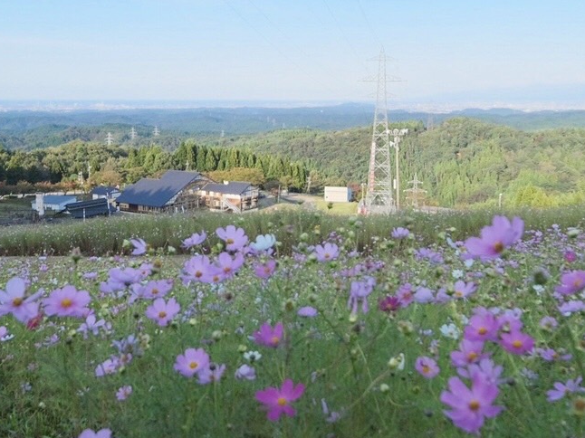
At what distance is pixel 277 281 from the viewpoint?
1407mm

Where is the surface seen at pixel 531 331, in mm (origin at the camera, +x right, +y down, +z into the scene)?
(626, 295, 1387)

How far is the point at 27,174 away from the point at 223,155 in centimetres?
1311

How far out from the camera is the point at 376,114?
2094 cm

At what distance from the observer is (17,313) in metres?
0.89

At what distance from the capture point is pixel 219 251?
1494mm

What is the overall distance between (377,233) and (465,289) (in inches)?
175

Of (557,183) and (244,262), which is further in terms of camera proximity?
(557,183)

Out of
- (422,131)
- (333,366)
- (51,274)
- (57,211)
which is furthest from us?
(422,131)

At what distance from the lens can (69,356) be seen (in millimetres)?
1451

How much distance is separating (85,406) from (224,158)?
3876 centimetres

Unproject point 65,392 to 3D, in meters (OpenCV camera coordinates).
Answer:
(-0.66, 0.50, 1.59)

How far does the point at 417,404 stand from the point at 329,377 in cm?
18

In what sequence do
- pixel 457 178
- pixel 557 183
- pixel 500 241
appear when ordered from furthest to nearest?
pixel 457 178
pixel 557 183
pixel 500 241

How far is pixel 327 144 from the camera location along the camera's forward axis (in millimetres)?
57931

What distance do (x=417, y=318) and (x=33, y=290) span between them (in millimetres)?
1892

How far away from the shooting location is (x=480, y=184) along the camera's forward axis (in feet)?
114

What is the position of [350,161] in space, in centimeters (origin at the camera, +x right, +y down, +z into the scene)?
(564, -555, 5073)

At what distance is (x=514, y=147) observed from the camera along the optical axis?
39.7m

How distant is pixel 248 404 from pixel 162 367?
0.24 meters

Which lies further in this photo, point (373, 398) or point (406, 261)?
point (406, 261)

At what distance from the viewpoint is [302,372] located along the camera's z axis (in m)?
1.15

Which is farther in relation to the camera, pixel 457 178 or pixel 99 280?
pixel 457 178
